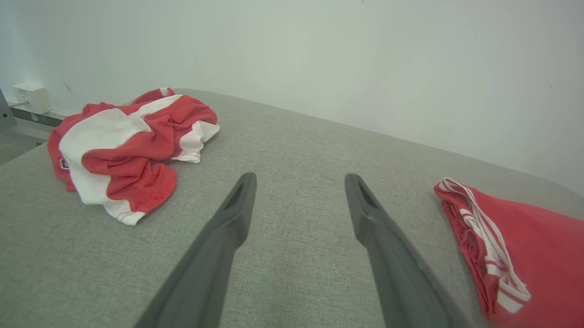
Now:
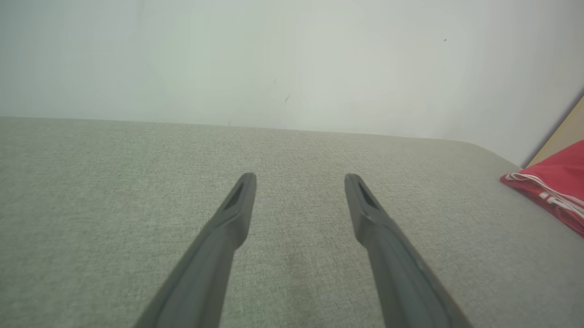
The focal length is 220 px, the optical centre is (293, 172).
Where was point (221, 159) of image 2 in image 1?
[359, 141]
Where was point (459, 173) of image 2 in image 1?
[531, 192]
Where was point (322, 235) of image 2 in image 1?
[414, 184]
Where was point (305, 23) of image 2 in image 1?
[425, 61]
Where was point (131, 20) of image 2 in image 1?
[308, 51]
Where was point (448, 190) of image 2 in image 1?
[512, 196]
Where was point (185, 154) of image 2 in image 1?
[340, 134]
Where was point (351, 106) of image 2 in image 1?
[451, 129]
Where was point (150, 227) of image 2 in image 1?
[335, 157]
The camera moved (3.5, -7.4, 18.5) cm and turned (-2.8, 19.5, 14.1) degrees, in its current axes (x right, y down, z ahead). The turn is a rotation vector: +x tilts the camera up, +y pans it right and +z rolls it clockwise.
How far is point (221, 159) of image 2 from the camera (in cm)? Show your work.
In image 1: (359, 141)
Lens distortion: small
Without the rotation = (359, 141) rotated by (2.8, -19.5, -14.1) degrees = (273, 126)
Shift in x = 273 − 221 = 52 px
Pixels from centre = 273 − 293 = -20 px
Depth = (focal length × move right − pixels from centre × move ahead) / shift = (220 × 3.5 − (-20) × 18.5) / 52 = (770 − (-370)) / 52 = 1140 / 52 = 21.9 cm
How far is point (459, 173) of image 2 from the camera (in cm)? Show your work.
In image 1: (531, 192)
Lens distortion: too large to triangulate
Depth ≈ 30.7 cm
